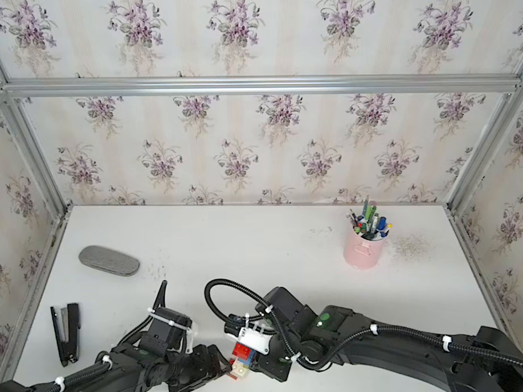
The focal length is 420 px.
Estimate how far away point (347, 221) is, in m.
1.01
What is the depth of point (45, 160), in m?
1.11
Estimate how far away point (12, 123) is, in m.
1.00
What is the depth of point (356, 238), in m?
1.01
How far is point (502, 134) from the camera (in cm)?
104.8
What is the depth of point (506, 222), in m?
1.06
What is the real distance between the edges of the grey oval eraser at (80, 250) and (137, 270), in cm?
16.6
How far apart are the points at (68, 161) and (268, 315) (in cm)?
77.5
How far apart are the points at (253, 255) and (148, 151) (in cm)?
39.7
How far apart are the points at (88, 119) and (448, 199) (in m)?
1.04
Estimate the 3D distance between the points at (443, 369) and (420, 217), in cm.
83.4
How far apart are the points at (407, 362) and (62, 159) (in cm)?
100.1
